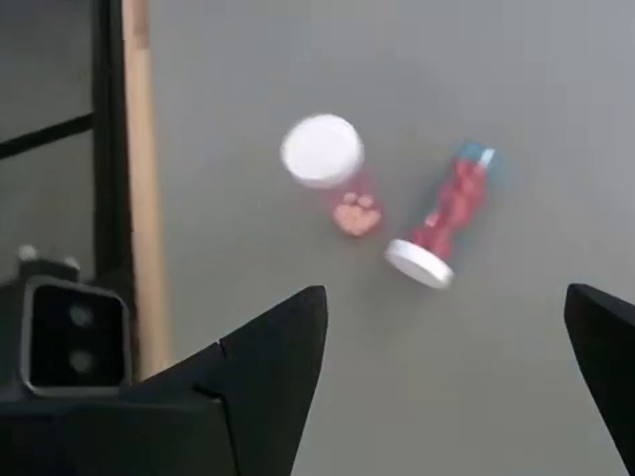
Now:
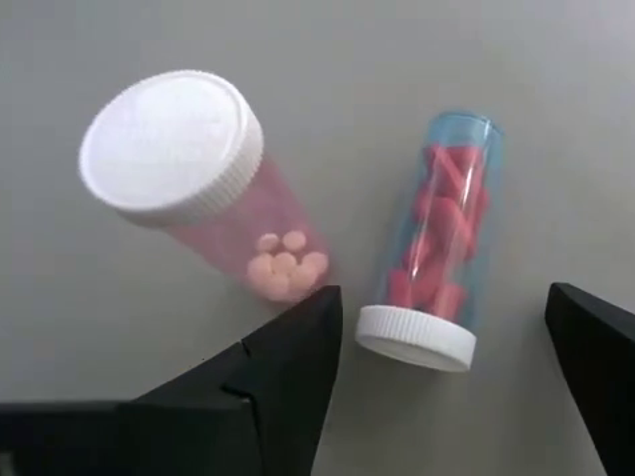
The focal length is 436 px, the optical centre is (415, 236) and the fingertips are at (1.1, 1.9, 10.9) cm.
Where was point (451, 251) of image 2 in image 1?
[450, 221]
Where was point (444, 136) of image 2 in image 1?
[465, 155]
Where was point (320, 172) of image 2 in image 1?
[389, 162]
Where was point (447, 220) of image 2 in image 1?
[453, 204]
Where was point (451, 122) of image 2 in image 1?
[472, 147]
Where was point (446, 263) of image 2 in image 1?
[445, 227]
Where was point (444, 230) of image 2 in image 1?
[450, 209]
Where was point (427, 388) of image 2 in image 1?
[421, 294]
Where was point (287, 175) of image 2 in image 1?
[368, 159]
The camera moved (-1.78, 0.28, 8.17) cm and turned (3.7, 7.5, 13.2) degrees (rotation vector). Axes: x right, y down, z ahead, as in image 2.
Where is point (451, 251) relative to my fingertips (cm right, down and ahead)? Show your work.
Match in image 1: (450, 221)
Lens distortion: small
Corrected for the turn = (450, 221) rotated by (-3.7, -7.5, -13.2) degrees = (392, 248)
Shift in x = 392 - 451 = -59 px
Pixels from centre = 392 - 415 = -23 px
Depth = (focal length * move right - pixels from centre * move ahead) / shift = (436 * (-1.78) - (-23) * 8.17) / (-59) = (-776.08 - (-187.91)) / (-59) = -588.17 / (-59) = 10.0 cm
Right of the camera = (x - centre x) * depth / focal length = (451 - 415) * 10.0 / 436 = 0.8 cm
Down from the camera = (y - centre y) * depth / focal length = (251 - 236) * 10.0 / 436 = 0.3 cm
From the fingertips = (right, down, depth) - fingertips = (0.8, 0.3, 10.0) - (1.1, 1.9, 10.9) = (-0.3, -1.6, -0.9) cm
Between the fingers? maybe
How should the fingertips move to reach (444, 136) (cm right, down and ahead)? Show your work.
Match in image 1: (465, 155)
Lens distortion: small
Corrected for the turn = (465, 155) rotated by (-3.7, -7.5, -13.2) degrees = (392, 181)
Shift in x = 392 - 444 = -52 px
Pixels from centre = 392 - 415 = -23 px
Depth = (focal length * move right - pixels from centre * move ahead) / shift = (436 * (-1.78) - (-23) * 8.17) / (-52) = (-776.08 - (-187.91)) / (-52) = -588.17 / (-52) = 11.3 cm
Right of the camera = (x - centre x) * depth / focal length = (444 - 415) * 11.3 / 436 = 0.8 cm
Down from the camera = (y - centre y) * depth / focal length = (136 - 236) * 11.3 / 436 = -2.6 cm
From the fingertips = (right, down, depth) - fingertips = (0.8, -2.6, 11.3) - (1.1, 1.9, 10.9) = (-0.3, -4.5, 0.4) cm
Between the fingers? no
